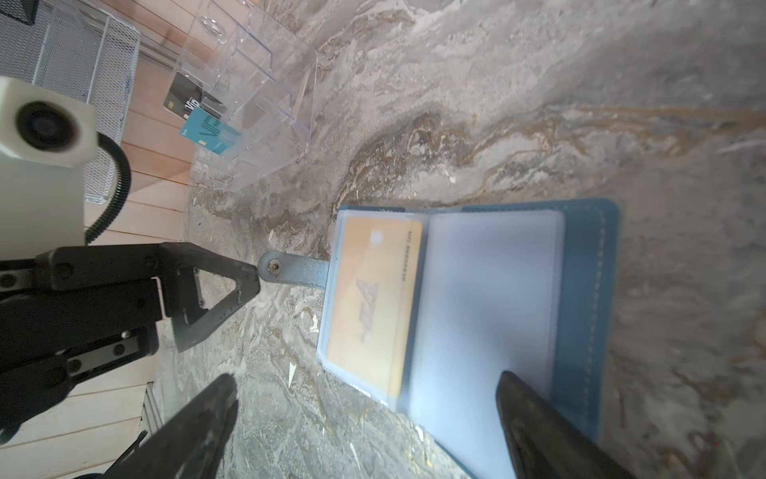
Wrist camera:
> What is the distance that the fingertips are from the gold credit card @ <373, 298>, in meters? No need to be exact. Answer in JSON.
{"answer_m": 0.06}
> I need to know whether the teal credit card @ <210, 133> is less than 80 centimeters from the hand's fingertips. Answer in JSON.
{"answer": true}
